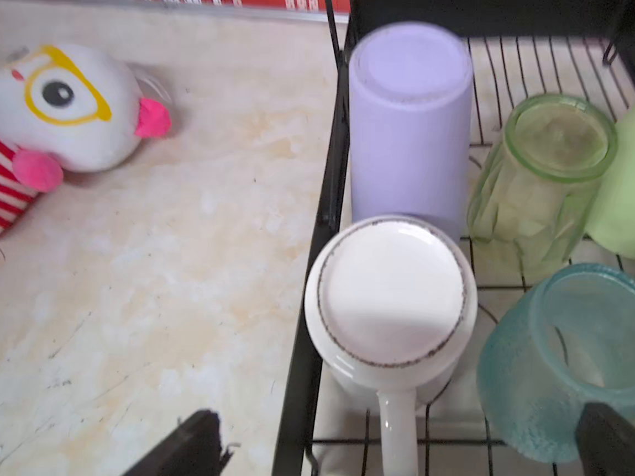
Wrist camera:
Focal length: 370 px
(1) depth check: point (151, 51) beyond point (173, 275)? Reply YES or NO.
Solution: YES
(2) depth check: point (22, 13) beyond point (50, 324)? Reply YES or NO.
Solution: YES
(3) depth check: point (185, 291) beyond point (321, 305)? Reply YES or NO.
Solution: YES
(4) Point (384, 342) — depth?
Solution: approx. 6.4 inches
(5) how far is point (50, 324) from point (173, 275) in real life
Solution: approx. 3.5 inches
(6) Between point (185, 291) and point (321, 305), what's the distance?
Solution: approx. 7.1 inches
